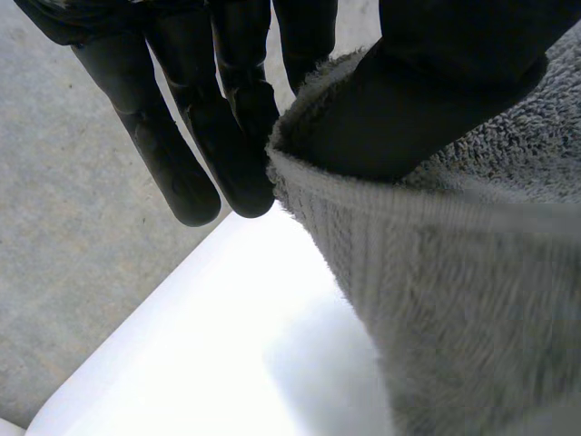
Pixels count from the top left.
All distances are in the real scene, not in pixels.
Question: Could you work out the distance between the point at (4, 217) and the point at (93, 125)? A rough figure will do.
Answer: approximately 19 cm

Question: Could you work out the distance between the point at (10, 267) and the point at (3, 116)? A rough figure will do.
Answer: approximately 22 cm

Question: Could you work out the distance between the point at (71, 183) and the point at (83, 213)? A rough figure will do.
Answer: approximately 5 cm

